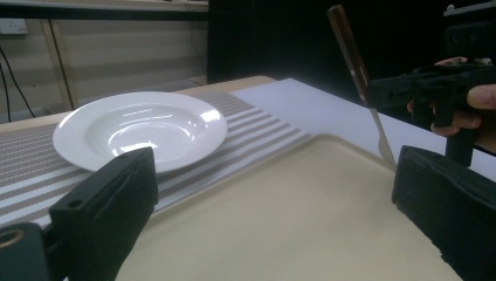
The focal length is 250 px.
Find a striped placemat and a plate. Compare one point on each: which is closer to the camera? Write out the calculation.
Striped placemat: at (39, 177), depth: about 28.6 cm
Plate: at (170, 122), depth: about 40.4 cm
Depths: 28.6 < 40.4
Closer to the camera: striped placemat
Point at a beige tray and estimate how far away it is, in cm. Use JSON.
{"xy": [300, 220], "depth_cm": 27.2}
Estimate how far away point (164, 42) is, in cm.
160.1
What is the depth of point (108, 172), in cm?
7.1
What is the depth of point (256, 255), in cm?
23.1
